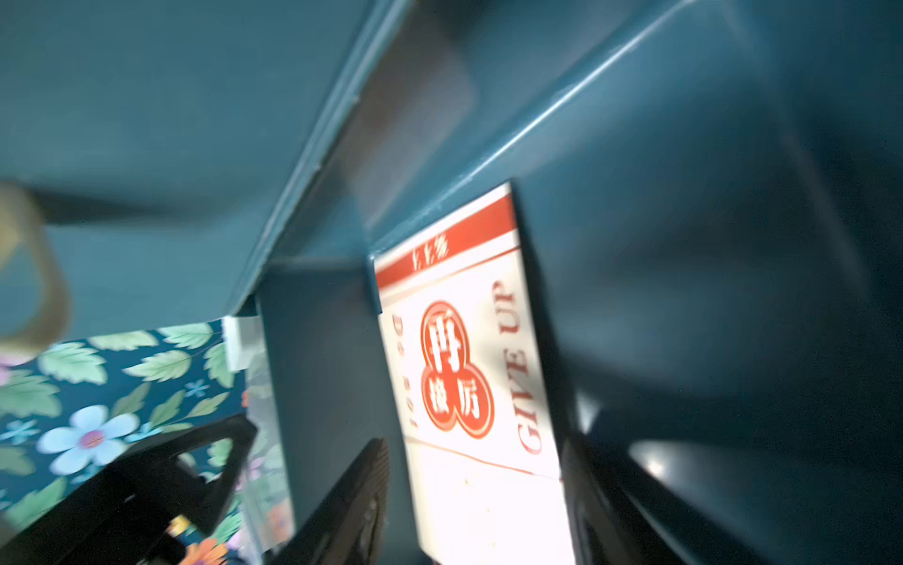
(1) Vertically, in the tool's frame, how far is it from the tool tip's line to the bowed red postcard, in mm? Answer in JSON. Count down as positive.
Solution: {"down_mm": -15}
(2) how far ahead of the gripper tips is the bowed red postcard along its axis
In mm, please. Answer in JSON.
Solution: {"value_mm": 45}
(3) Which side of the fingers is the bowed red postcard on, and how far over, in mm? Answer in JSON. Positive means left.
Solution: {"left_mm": 3}
